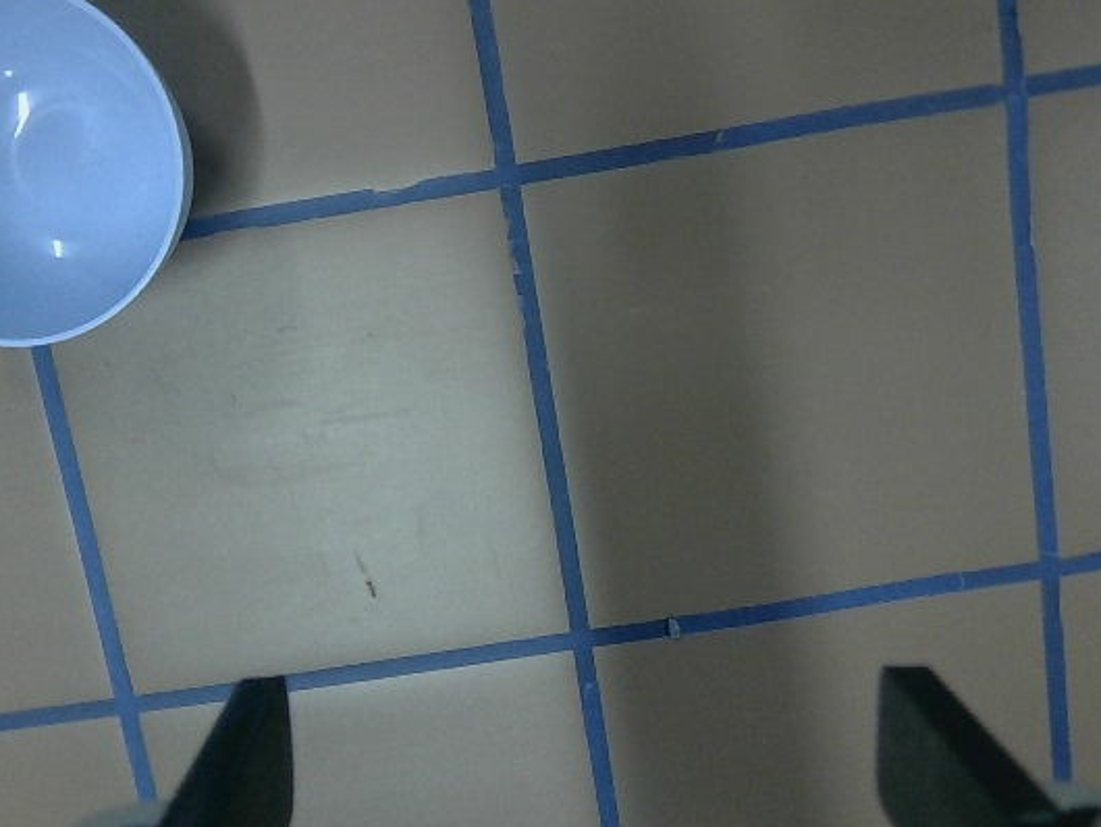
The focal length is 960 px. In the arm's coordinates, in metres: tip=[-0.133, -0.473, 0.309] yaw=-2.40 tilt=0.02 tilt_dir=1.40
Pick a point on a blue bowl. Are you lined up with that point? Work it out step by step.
Blue bowl: pixel (13, 156)
Going straight down, the gripper lands at: (541, 384)
Gap right in the picture ≈ -0.244 m
Gap up in the picture ≈ 0.114 m
Picture right, in the arm's axes = (cos(yaw), sin(yaw)) = (cos(-2.40), sin(-2.40)) = (-0.737, -0.675)
Picture up, in the arm's axes = (-sin(yaw), cos(yaw)) = (0.675, -0.737)
Move = gap right * picture right + gap up * picture up = -0.244 * (-0.737, -0.675) + 0.114 * (0.675, -0.737) = (0.257, 0.081) m
Goal = tip + move = (-0.133, -0.473) + (0.257, 0.081) = (0.124, -0.392) m
Length of the move = sqrt(0.257^2 + 0.081^2) = 0.269 m
Lined up (within 0.02 m)? 0.269 >= 0.02, so no
